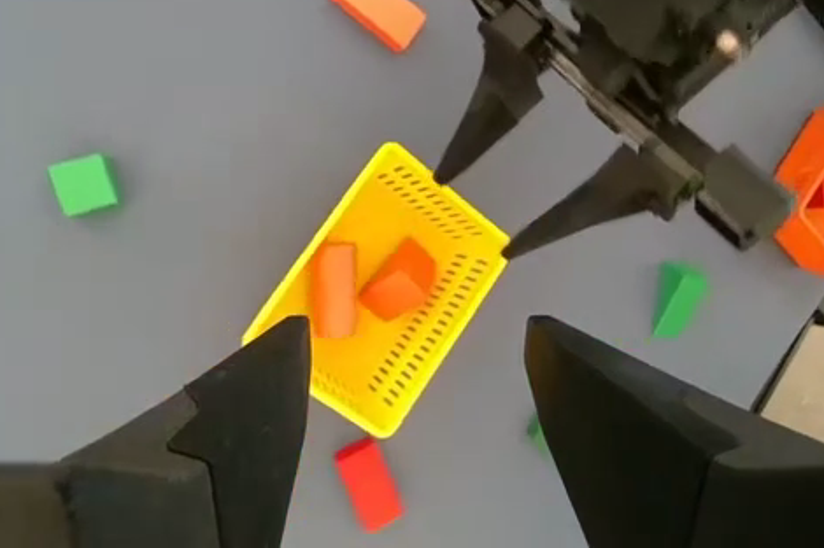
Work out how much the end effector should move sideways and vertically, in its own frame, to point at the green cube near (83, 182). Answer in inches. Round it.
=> 7 to the left, 1 down
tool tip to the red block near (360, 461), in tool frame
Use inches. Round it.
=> 1 to the left, 9 down, 9 forward
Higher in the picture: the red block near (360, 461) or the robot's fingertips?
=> the robot's fingertips
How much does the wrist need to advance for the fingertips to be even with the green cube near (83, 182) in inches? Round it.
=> 9
